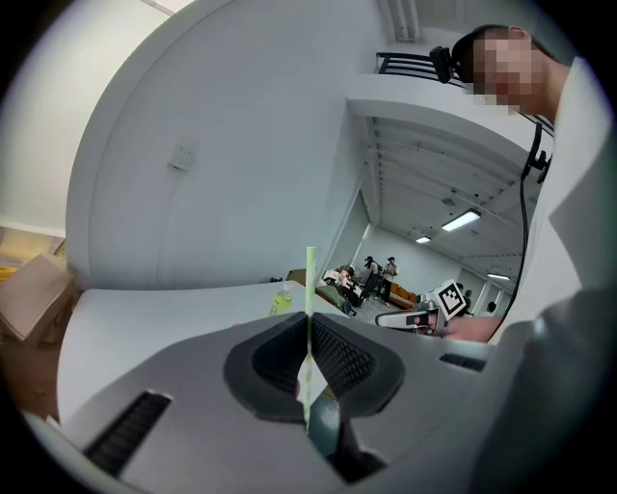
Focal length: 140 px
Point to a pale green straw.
[311, 281]
